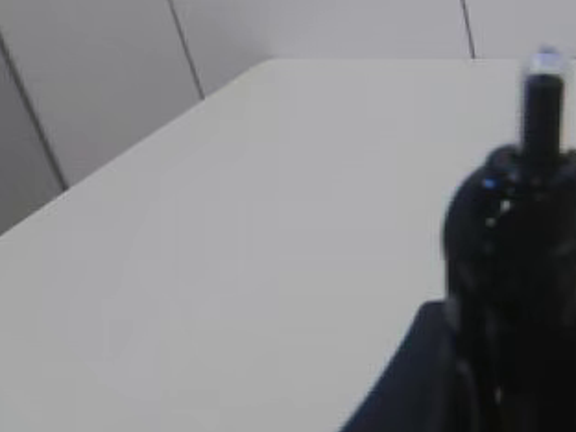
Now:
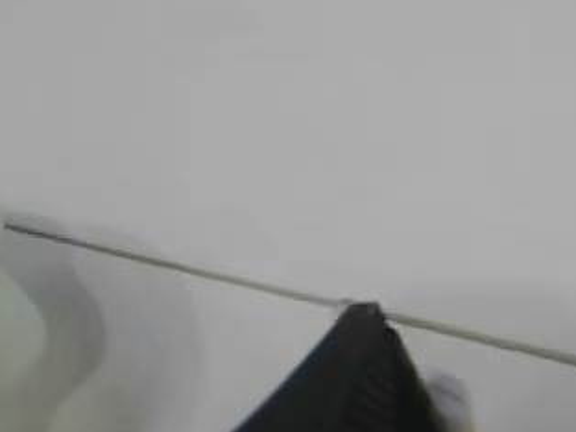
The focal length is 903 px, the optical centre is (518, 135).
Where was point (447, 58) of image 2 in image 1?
hidden
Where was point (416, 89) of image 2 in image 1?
hidden
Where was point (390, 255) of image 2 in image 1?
out of view
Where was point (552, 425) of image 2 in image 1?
out of view
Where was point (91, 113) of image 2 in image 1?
[267, 401]
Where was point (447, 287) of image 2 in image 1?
out of view
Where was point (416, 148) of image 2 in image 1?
hidden
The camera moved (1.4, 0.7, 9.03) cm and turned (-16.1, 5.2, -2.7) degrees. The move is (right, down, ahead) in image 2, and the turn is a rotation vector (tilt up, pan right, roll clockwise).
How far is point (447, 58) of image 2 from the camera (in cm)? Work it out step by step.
Same point in image 1: hidden, so can't triangulate
Estimated depth ≈ 49.2 cm
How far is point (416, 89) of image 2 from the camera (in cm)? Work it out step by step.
Same point in image 1: hidden, so can't triangulate
Estimated depth ≈ 47.5 cm
